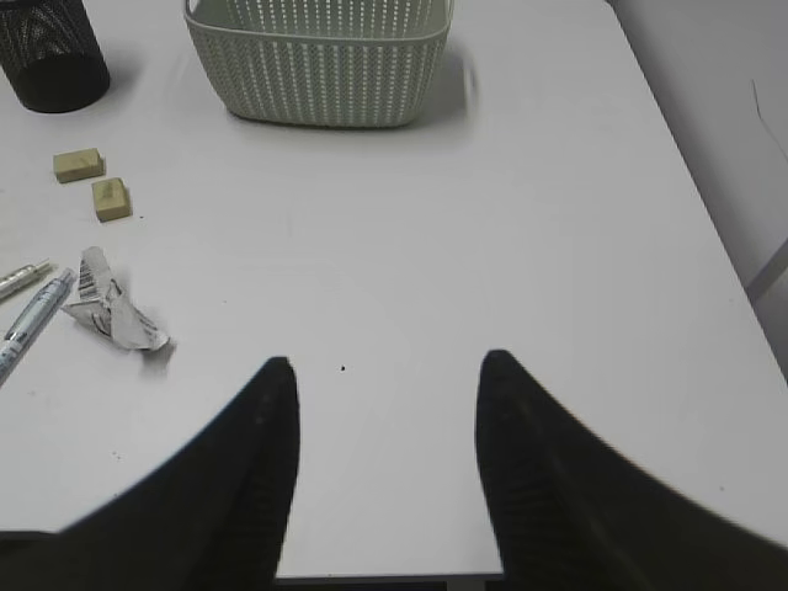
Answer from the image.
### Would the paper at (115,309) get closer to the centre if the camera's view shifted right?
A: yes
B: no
B: no

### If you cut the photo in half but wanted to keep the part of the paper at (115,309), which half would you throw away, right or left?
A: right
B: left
A: right

